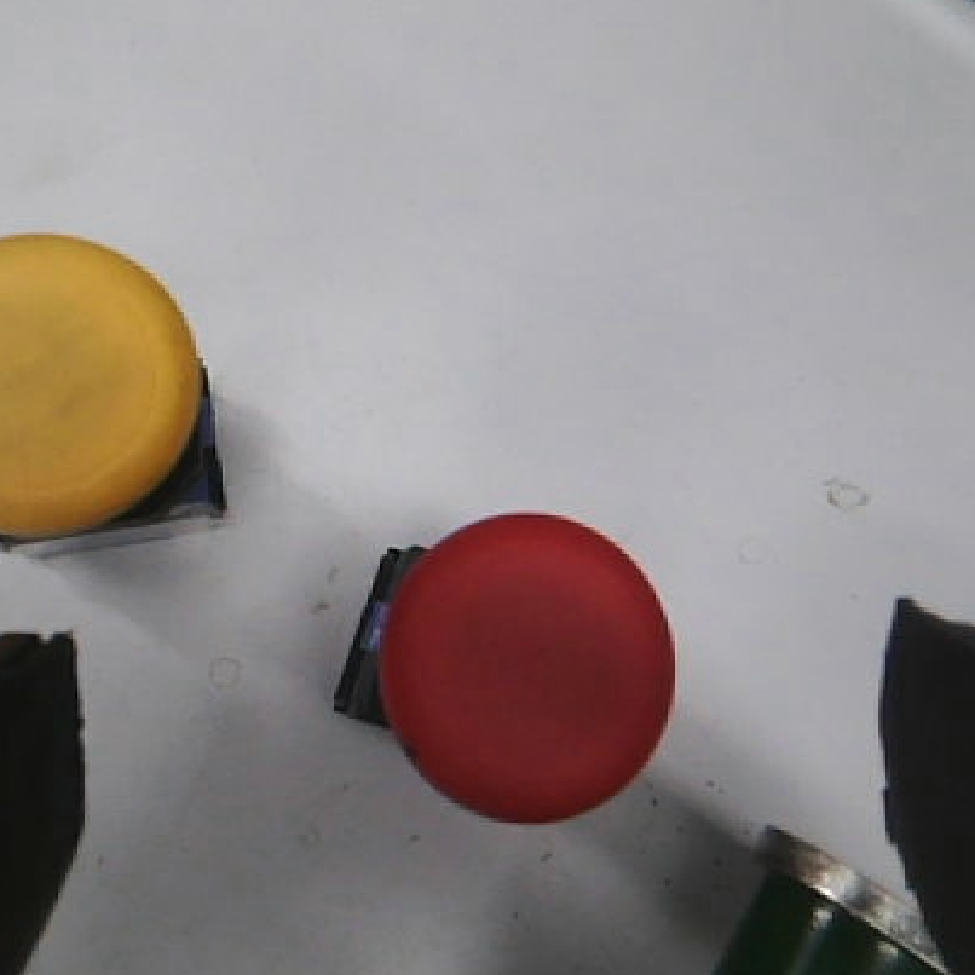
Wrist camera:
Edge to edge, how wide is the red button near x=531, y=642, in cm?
Around 3.8cm across.
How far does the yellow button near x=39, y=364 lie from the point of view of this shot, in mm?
That's 147mm.
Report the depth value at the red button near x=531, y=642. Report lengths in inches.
Around 6.0in.
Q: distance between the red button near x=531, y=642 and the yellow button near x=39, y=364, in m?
roughly 0.070m
